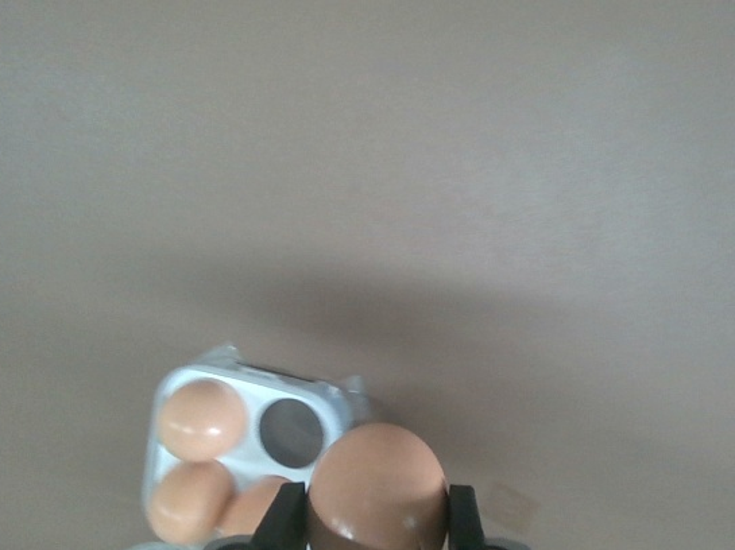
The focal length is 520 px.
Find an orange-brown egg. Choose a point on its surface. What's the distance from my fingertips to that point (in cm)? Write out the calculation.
Where the fingertips would meet: pixel (380, 515), depth ~ 16.4 cm
Orange-brown egg: pixel (190, 498), depth ~ 26.5 cm
Forward = object depth - fingertip depth = 26.5 - 16.4 = 10.1 cm
Right of the fingertips ~ -10.4 cm
Down from the fingertips ~ 2.9 cm
Straight-line distance = sqrt(forward**2 + right**2 + down**2) = sqrt(10.1**2 + (-10.4)**2 + 2.9**2) = 14.8 cm
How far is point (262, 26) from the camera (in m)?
0.282
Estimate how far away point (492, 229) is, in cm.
28.1
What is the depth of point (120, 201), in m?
0.305
